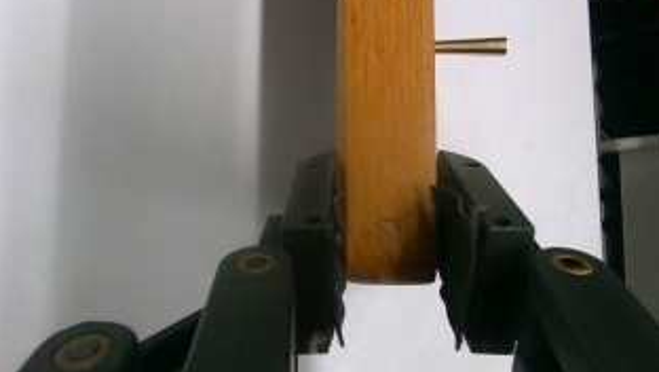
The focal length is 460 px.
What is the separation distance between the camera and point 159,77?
0.153 m

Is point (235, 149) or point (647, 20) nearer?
point (235, 149)

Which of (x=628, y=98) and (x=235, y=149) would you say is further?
(x=628, y=98)

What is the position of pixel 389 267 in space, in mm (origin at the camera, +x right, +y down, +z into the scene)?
(12, 16, 92)

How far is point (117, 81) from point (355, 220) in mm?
97

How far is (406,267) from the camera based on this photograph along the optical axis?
9.2cm

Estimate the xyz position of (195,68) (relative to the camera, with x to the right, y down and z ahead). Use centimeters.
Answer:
(-4.7, -4.1, 16.2)

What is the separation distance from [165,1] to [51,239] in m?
0.085

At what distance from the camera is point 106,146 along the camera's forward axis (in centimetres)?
14.3

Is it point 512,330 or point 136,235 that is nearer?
point 512,330

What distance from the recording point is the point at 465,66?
0.271 metres

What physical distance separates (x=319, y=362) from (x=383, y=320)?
40mm

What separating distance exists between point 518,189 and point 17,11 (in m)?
0.284

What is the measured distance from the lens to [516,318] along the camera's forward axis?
7.6 centimetres

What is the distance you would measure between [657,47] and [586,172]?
1.450 meters

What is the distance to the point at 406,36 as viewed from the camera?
9.6 centimetres

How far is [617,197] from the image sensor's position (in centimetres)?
168.5

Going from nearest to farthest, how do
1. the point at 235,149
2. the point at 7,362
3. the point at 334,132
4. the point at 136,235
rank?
the point at 7,362 → the point at 136,235 → the point at 235,149 → the point at 334,132

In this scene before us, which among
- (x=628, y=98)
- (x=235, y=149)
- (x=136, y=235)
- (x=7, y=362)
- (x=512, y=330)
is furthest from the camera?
(x=628, y=98)

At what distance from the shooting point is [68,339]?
58 mm

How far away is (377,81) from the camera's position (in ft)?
0.310

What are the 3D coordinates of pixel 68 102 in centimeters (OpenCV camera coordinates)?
(-7.7, -2.5, 13.6)

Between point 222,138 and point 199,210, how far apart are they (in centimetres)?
2.7
